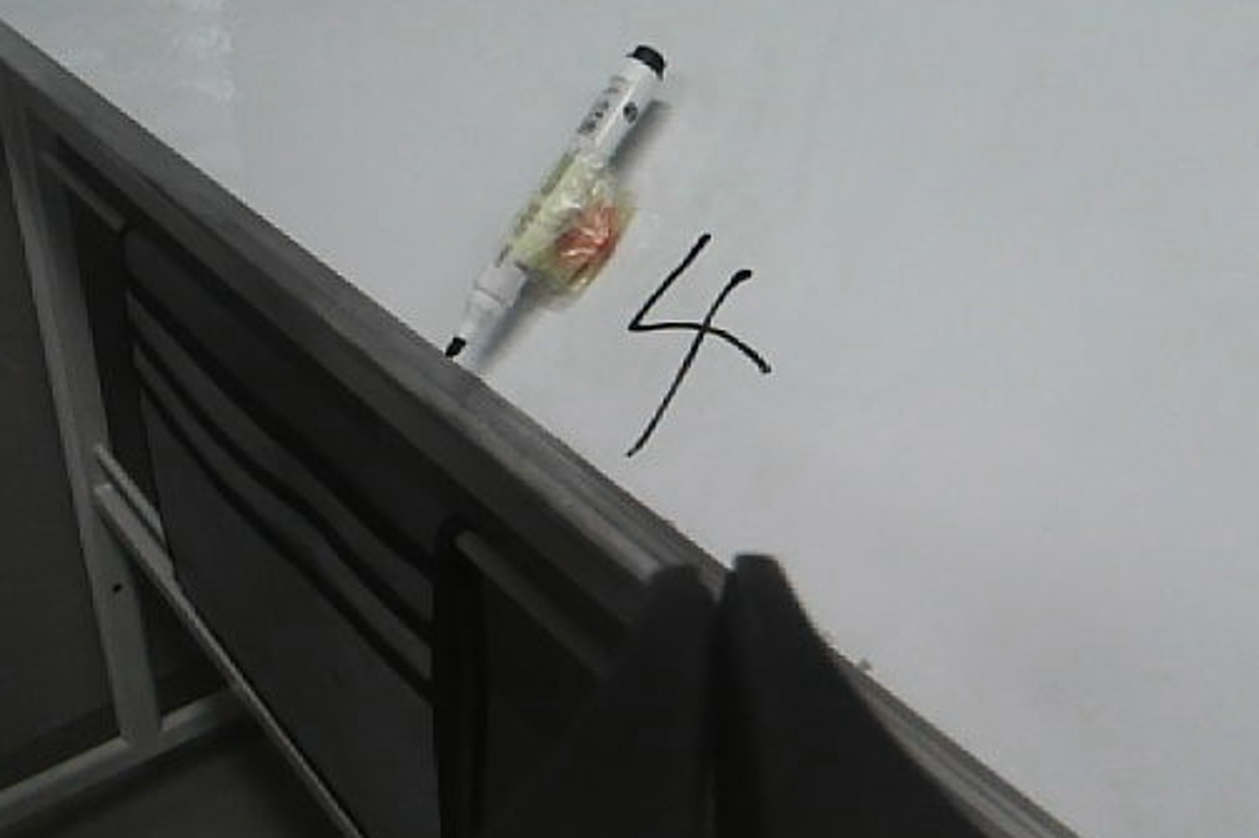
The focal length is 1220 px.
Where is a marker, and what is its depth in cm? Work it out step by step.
Position in the image: (614, 111)
Edge pixels: (460, 351), (654, 54)
Span in pixels = √((654 - 460)² + (351 - 54)²) = 355 px
Physical span ≈ 12.9 cm
Distance from the camera = focal length · physical span / span in pixels = 1220 · 12.9 / 355 = 44.3 cm
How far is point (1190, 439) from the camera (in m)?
0.32
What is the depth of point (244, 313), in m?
0.62
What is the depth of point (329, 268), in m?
0.51
